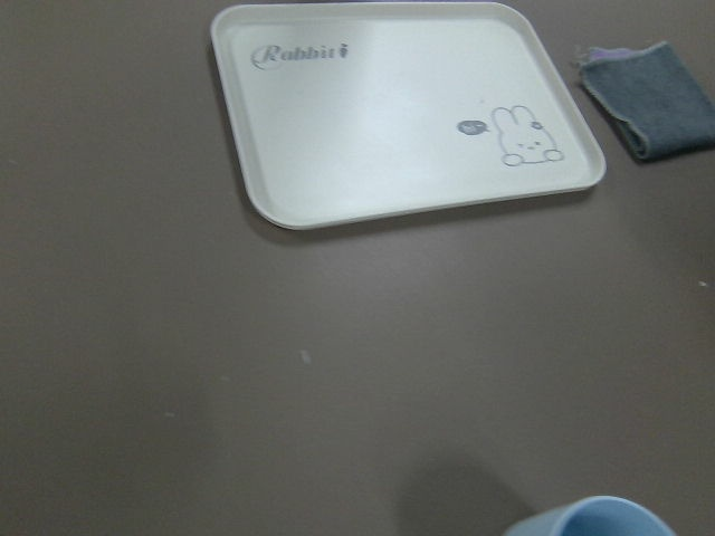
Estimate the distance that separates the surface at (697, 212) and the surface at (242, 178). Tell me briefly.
approx 39.3 centimetres

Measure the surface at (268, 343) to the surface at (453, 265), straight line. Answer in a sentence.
I'd say 14.8 centimetres.

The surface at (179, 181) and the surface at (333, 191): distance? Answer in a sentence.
It comes to 11.2 centimetres.

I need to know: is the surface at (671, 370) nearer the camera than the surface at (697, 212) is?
Yes.

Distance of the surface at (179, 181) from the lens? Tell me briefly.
37.6 centimetres, roughly.

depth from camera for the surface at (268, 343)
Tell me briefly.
33.7 centimetres or so.

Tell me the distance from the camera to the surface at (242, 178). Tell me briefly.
38.7 centimetres from the camera.

